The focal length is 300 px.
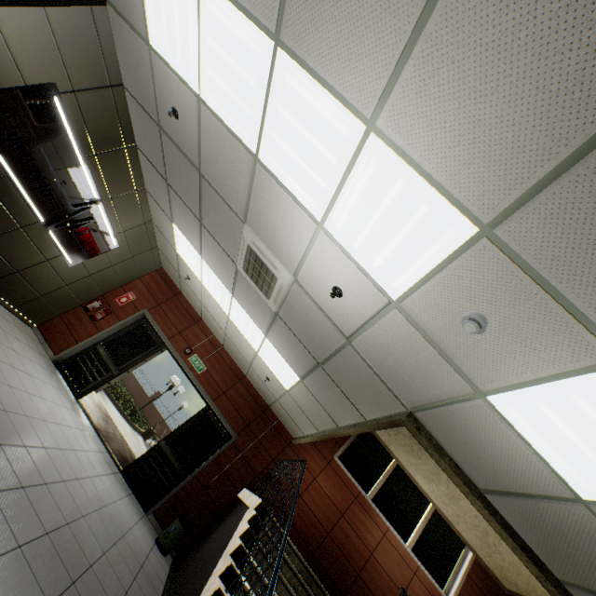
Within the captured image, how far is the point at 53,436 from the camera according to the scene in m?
4.32

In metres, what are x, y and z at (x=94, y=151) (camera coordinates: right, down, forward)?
(-3.37, -2.43, 4.93)

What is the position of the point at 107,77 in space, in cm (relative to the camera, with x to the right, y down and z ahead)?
(-273, -316, 427)

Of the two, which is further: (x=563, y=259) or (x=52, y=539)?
(x=52, y=539)

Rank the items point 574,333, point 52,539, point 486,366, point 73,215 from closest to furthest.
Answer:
1. point 574,333
2. point 486,366
3. point 52,539
4. point 73,215

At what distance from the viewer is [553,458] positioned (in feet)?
7.34

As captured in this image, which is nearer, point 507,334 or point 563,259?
point 563,259

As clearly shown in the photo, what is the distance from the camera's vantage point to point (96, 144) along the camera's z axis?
4.88 meters

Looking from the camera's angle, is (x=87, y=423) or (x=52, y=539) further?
(x=87, y=423)

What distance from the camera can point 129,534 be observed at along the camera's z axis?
4656mm

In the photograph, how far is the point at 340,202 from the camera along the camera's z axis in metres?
2.51

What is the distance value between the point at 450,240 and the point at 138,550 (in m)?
6.03

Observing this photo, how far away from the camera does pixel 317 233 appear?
2949mm

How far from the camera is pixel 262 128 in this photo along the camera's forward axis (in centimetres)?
277

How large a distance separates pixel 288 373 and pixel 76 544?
340 centimetres

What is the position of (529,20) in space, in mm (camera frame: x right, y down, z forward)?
(974, -1167, 1255)

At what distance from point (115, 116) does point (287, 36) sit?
4002mm

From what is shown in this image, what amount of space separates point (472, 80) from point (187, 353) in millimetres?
7696

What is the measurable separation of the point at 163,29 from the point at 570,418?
4.95 m

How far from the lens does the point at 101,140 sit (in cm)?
487

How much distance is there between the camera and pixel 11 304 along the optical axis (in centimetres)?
619

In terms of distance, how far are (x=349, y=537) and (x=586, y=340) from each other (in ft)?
24.3

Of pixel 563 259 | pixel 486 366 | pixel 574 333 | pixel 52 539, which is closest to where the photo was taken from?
pixel 563 259
